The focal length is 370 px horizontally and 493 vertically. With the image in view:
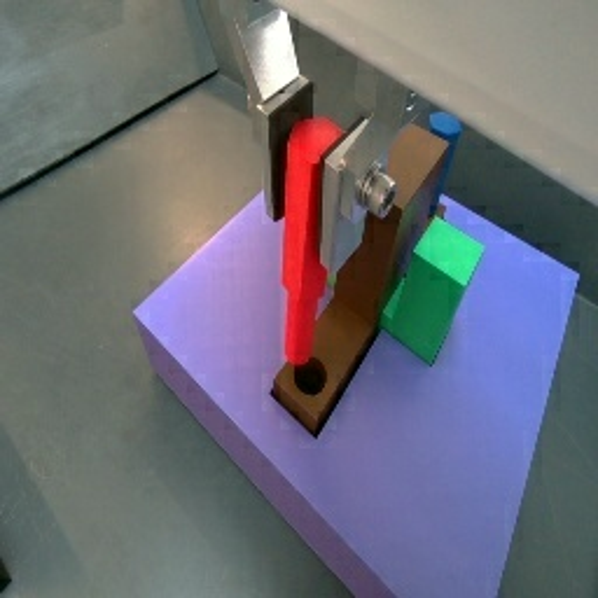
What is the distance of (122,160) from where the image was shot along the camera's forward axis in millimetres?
409

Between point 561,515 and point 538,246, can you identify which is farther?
point 538,246

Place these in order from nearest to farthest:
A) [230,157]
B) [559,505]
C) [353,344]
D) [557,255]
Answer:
[353,344]
[559,505]
[557,255]
[230,157]

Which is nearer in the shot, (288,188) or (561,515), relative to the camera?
(288,188)

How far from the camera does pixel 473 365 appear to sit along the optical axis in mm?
228

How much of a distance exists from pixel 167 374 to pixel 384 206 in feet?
0.629

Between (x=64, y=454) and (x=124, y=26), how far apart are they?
1.286ft

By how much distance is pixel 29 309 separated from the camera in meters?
0.301

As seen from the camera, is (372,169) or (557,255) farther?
(557,255)

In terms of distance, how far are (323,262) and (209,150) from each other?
0.326 metres

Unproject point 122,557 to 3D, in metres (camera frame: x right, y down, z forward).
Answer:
(-0.101, 0.115, 0.215)

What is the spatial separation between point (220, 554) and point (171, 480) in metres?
0.049

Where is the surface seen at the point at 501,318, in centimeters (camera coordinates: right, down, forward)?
(14.3, 1.0, 24.8)

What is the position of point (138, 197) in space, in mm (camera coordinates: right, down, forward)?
(-160, -79, 378)

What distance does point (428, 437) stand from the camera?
0.203 meters

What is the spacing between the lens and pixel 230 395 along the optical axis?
0.210 m

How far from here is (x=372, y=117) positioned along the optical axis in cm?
11.0

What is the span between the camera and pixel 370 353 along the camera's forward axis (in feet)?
0.753

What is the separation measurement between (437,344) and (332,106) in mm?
295

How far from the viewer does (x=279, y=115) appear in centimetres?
12.7

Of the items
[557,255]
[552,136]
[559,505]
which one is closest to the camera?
[552,136]

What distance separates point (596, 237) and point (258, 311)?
0.302 metres

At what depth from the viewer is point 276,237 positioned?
0.913 ft
